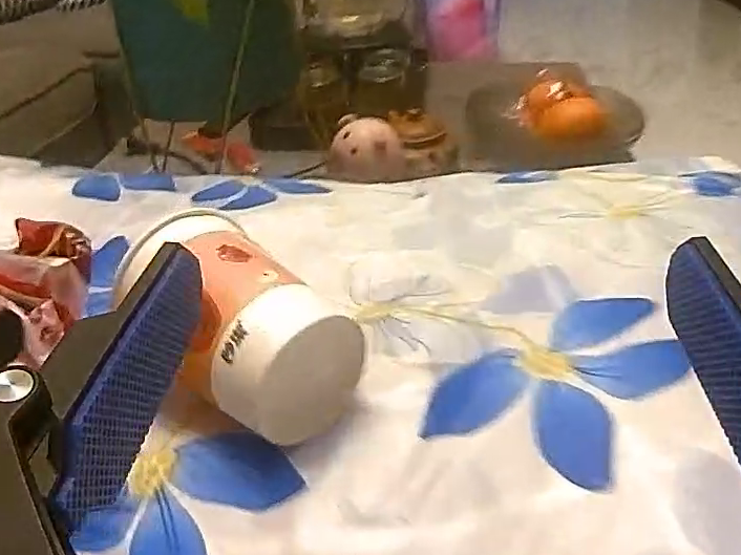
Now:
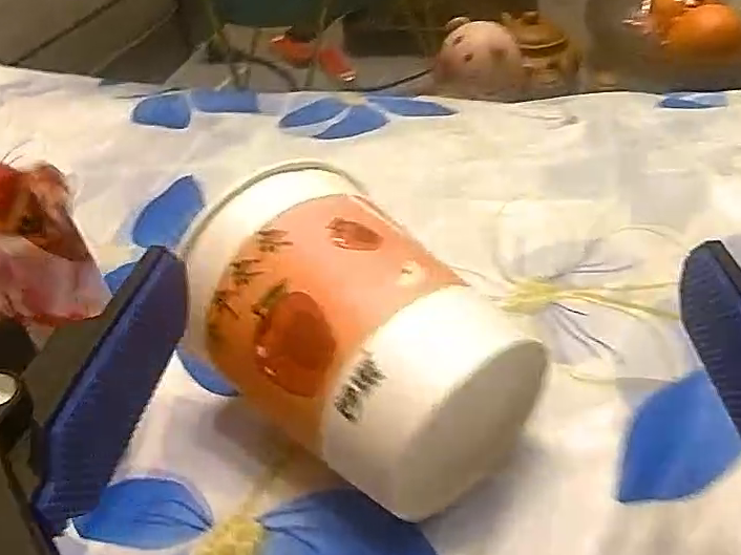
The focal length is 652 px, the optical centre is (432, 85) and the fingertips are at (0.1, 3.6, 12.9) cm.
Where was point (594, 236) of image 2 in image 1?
[425, 273]
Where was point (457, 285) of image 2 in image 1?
[300, 284]
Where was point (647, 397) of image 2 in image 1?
[447, 373]
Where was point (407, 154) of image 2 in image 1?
[289, 221]
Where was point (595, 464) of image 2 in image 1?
[407, 415]
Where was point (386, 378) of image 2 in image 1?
[251, 335]
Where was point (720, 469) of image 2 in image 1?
[494, 416]
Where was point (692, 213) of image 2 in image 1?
[498, 254]
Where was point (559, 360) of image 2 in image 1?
[387, 352]
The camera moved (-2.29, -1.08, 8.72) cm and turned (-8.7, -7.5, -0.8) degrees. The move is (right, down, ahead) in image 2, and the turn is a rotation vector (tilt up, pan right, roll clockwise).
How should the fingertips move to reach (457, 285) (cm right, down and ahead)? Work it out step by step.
In image 1: (300, 284)
Lens distortion: small
Corrected for the turn = (300, 284) rotated by (8.7, 7.5, 0.8) degrees = (388, 176)
Disparity in y = 176 - 285 = -109 px
Pixels from centre = 176 - 85 = 91 px
Depth = (focal length × move down - pixels from centre × move ahead) / disparity = (652 × (-1.08) - 91 × 8.72) / (-109) = (-704.16 - 793.52) / (-109) = -1497.68 / (-109) = 13.7 cm
Right of the camera ≈ 0.5 cm
Down from the camera ≈ 4.4 cm
From the fingertips = (right, down, depth) - fingertips = (0.5, 4.4, 13.7) - (0.1, 3.6, 12.9) = (0.4, 0.8, 0.8) cm
Between the fingers? maybe
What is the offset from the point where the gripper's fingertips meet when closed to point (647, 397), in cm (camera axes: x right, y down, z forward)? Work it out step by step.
In image 1: (447, 373)
Lens distortion: too large to triangulate
Estimated depth ≈ 15.6 cm
Right of the camera ≈ 5.8 cm
Down from the camera ≈ 8.5 cm
From the fingertips = (right, down, depth) - fingertips = (5.8, 8.5, 15.6) - (0.1, 3.6, 12.9) = (5.7, 4.9, 2.7) cm
Between the fingers? no
